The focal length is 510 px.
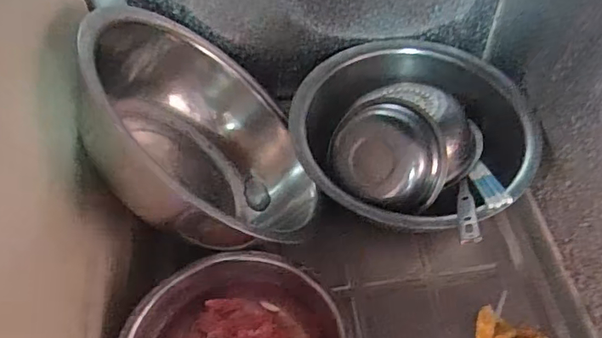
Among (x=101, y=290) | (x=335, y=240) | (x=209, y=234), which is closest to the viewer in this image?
(x=101, y=290)

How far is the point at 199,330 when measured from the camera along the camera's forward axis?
59.7cm

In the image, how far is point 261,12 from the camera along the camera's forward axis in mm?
748

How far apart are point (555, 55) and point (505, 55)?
0.149m

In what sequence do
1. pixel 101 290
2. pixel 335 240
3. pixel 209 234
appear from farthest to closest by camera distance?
pixel 335 240 → pixel 209 234 → pixel 101 290

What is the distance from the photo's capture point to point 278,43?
2.605 feet

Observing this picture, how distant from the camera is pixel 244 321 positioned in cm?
60.5

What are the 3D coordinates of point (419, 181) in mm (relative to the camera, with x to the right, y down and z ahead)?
(150, 16, 622)

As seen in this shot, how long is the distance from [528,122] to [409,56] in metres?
0.203

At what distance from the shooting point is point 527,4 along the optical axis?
70.5 centimetres

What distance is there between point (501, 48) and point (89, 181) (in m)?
0.621

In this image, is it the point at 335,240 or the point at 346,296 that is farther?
the point at 335,240

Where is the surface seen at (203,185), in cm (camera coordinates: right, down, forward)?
(-13.0, 2.6, 72.2)

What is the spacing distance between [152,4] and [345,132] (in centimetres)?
30.6

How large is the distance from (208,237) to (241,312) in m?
0.098

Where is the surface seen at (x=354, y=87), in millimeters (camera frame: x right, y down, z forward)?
(99, -142, 903)

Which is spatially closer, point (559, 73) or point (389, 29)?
point (559, 73)

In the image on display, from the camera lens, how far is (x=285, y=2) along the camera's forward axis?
2.416ft

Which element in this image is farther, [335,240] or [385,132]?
[335,240]

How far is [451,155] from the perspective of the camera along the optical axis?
2.129 ft

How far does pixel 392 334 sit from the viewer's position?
60.4 centimetres

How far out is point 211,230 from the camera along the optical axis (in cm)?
62.0

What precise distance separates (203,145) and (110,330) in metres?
0.295
